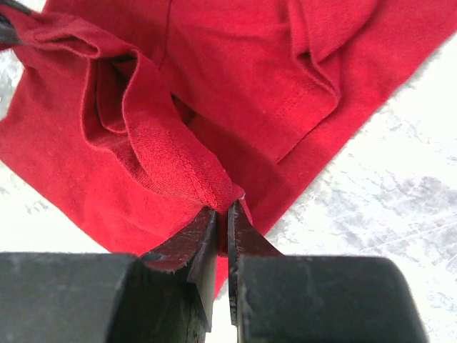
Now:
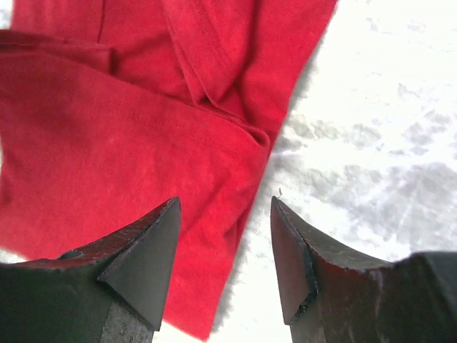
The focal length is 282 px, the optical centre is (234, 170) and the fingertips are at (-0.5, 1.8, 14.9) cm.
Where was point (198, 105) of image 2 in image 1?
[293, 60]
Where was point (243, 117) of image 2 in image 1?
[338, 88]
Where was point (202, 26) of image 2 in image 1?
out of view
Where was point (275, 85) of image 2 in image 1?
[392, 65]
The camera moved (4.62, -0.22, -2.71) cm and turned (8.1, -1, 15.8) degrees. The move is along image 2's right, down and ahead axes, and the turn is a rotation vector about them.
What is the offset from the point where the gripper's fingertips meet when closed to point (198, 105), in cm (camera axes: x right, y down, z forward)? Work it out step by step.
Match in image 1: (293, 60)
Lens distortion: small
Without the rotation = (293, 60) rotated by (-8.1, 1, -15.8) degrees = (270, 91)
Shift in x = 270 − 198 = 72 px
Pixels from centre = 270 − 234 = 36 px
Depth = (focal length × move right − pixels from centre × move ahead) ÷ shift = (282 × 4.62 − 36 × (-2.71)) ÷ 72 = (1302.84 − (-97.56)) ÷ 72 = 1400.4 ÷ 72 = 19.5 cm
Right of the camera = (x − centre x) × depth ÷ focal length = (198 − 234) × 19.5 ÷ 282 = -2.5 cm
Down from the camera = (y − centre y) × depth ÷ focal length = (105 − 170) × 19.5 ÷ 282 = -4.5 cm
From the fingertips = (right, down, depth) − fingertips = (-2.5, -4.5, 19.5) − (-0.5, 1.8, 14.9) = (-2.0, -6.3, 4.6) cm
Between the fingers? no
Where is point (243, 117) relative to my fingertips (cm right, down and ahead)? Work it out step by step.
Match in image 1: (338, 88)
Lens distortion: small
Without the rotation = (338, 88) rotated by (-8.1, 1, -15.8) degrees = (319, 104)
Shift in x = 319 − 243 = 76 px
Pixels from centre = 319 − 234 = 85 px
Depth = (focal length × move right − pixels from centre × move ahead) ÷ shift = (282 × 4.62 − 85 × (-2.71)) ÷ 76 = (1302.84 − (-230.35)) ÷ 76 = 1533.19 ÷ 76 = 20.2 cm
Right of the camera = (x − centre x) × depth ÷ focal length = (243 − 234) × 20.2 ÷ 282 = 0.6 cm
Down from the camera = (y − centre y) × depth ÷ focal length = (117 − 170) × 20.2 ÷ 282 = -3.8 cm
From the fingertips = (right, down, depth) − fingertips = (0.6, -3.8, 20.2) − (-0.5, 1.8, 14.9) = (1.1, -5.6, 5.3) cm
Between the fingers? no
